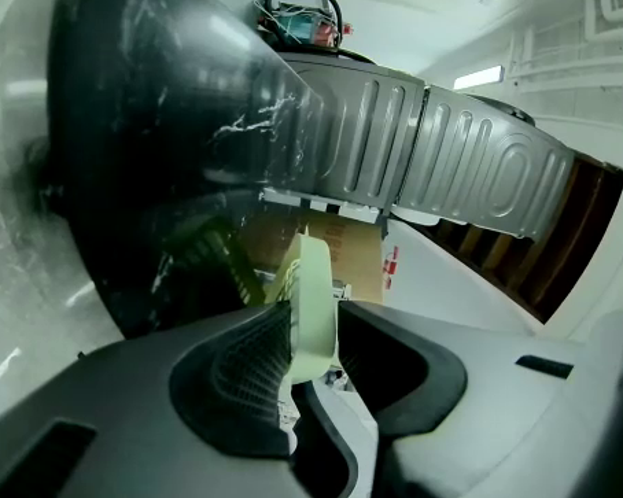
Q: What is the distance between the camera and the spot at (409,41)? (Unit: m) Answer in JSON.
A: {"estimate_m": 2.136}
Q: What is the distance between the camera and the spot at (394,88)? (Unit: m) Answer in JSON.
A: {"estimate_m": 0.558}
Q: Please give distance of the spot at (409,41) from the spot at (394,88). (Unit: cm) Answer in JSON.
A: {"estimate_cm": 345.5}
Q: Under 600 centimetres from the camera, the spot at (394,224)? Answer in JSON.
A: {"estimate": true}
